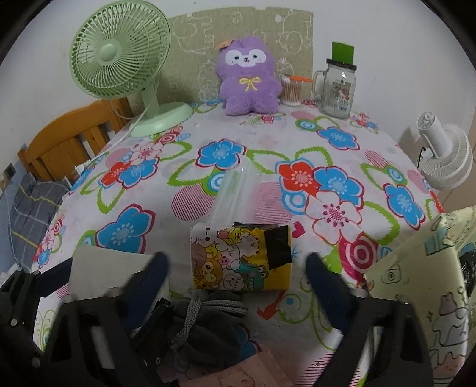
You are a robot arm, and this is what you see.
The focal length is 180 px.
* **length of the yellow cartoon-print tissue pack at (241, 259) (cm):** 7.2
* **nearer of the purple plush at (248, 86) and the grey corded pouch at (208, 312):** grey corded pouch
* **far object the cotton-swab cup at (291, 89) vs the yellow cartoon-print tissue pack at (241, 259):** cotton-swab cup
